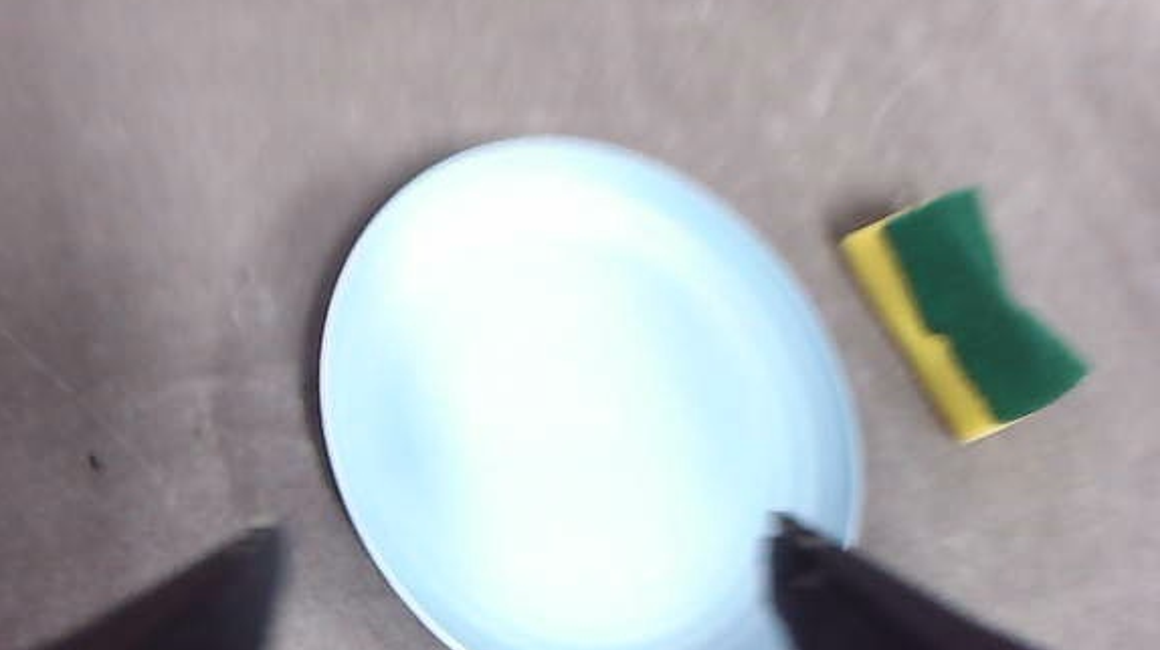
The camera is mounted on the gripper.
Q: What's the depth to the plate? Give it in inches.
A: Approx. 12.9 in.
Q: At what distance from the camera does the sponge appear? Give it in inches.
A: Approx. 15.7 in.
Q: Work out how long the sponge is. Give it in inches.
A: Approx. 4.0 in.
